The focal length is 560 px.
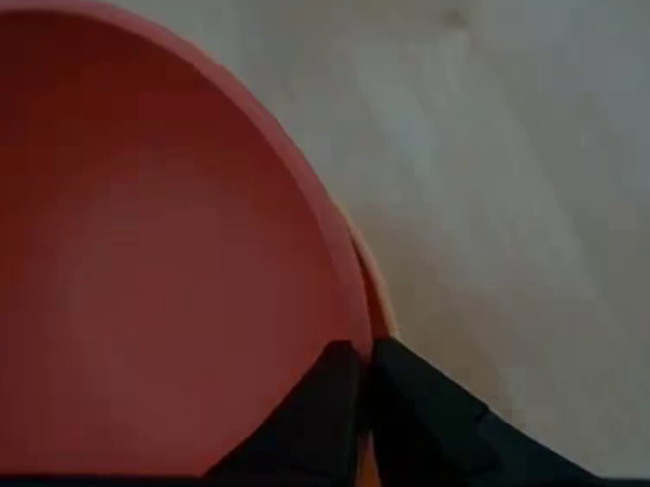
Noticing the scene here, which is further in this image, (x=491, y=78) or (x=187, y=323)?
(x=491, y=78)

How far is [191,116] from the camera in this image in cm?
13.0

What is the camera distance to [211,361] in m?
0.14

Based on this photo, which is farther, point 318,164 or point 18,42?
point 318,164

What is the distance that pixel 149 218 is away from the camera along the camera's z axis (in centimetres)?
14.3

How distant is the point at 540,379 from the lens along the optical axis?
6.68 inches

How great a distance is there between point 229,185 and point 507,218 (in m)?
0.09

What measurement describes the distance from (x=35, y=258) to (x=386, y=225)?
0.347ft

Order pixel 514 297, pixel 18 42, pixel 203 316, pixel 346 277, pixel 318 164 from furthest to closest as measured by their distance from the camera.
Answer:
pixel 318 164 > pixel 514 297 > pixel 203 316 > pixel 18 42 > pixel 346 277

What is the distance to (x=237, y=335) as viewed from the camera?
13.9 centimetres

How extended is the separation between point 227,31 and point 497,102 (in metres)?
0.10

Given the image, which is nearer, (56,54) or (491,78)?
(56,54)

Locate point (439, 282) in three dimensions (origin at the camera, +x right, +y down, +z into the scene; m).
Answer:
(0.036, 0.013, 0.180)

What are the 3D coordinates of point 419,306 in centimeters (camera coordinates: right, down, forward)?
(3.0, 2.0, 18.2)

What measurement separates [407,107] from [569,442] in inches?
4.53

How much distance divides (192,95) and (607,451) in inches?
5.91

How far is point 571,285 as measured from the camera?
169 millimetres

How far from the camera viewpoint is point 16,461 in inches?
5.57

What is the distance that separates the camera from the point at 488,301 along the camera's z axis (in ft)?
0.58

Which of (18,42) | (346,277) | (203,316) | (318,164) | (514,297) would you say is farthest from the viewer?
(318,164)

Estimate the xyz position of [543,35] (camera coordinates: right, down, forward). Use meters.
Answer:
(0.067, -0.064, 0.177)

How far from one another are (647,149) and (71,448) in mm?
181

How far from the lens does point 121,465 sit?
144 millimetres
